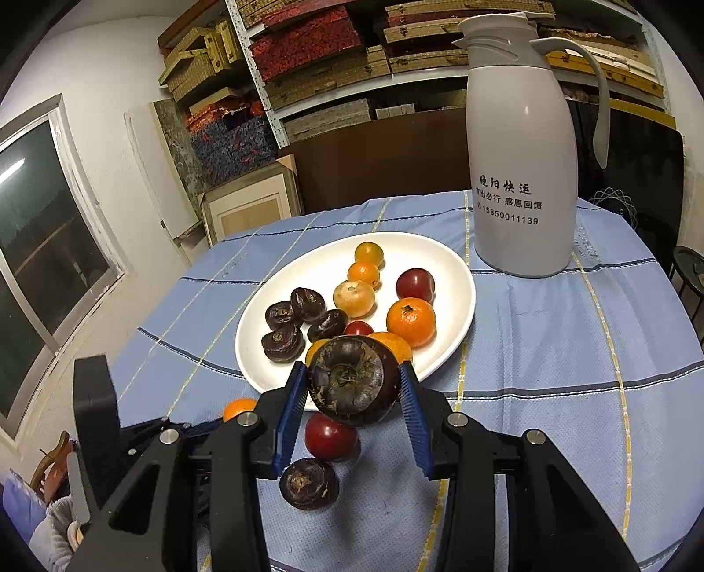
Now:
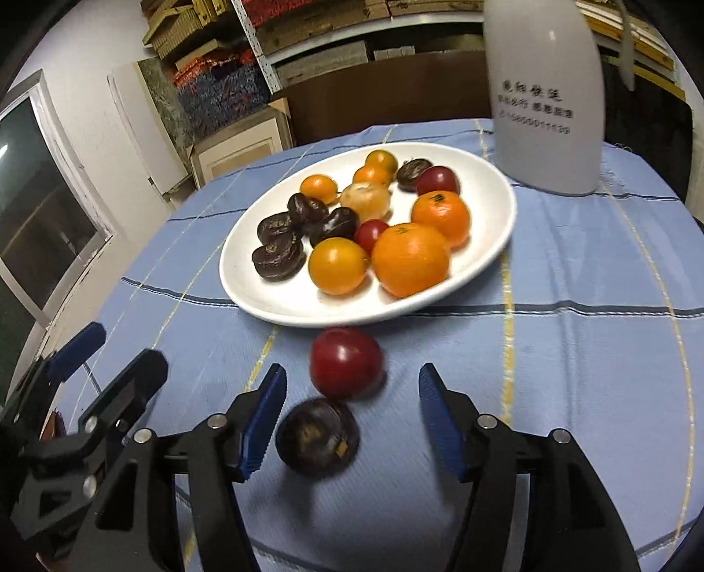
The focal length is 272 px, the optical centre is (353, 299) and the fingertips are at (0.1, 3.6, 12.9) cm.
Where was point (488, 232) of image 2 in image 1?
[452, 327]
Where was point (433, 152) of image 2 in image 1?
[415, 245]
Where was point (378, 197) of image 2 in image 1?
[363, 298]
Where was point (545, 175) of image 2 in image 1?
[516, 262]
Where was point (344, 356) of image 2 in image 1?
[328, 433]
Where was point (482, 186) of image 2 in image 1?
[453, 283]
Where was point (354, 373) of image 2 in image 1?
[335, 444]
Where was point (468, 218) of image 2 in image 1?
[433, 322]
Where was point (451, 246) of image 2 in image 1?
[417, 346]
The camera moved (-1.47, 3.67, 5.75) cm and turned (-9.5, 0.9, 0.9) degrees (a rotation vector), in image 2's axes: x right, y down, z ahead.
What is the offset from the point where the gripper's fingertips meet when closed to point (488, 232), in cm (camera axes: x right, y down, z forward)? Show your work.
Same point in image 1: (452, 327)
Lens distortion: too large to triangulate
Depth by eye ≈ 17.1 cm
Right of the camera ≈ 9.5 cm
Down from the camera ≈ -4.8 cm
Offset = (right, down, depth) - fingertips = (9.5, -4.8, 17.1) - (0.1, 3.6, 12.9) = (9.4, -8.4, 4.2) cm
If I closed now, would that point be between the fingertips? no
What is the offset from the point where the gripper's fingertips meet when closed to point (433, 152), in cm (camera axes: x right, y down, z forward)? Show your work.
Same point in image 1: (415, 245)
Lens distortion: too large to triangulate
Depth by eye ≈ 25.2 cm
Right of the camera ≈ 8.6 cm
Down from the camera ≈ -15.9 cm
Offset = (right, down, depth) - fingertips = (8.6, -15.9, 25.2) - (0.1, 3.6, 12.9) = (8.5, -19.5, 12.3) cm
If I closed now, would that point be between the fingertips? no
